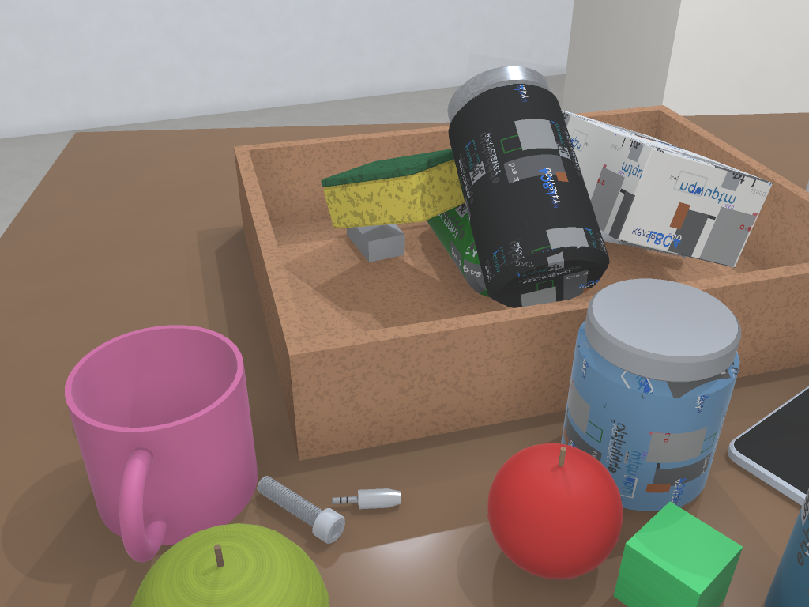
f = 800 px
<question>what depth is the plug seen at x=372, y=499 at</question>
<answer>0.420 m</answer>
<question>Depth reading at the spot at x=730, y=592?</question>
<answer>0.382 m</answer>
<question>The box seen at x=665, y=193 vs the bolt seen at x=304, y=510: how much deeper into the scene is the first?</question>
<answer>0.111 m</answer>
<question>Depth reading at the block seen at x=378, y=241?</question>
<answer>0.635 m</answer>
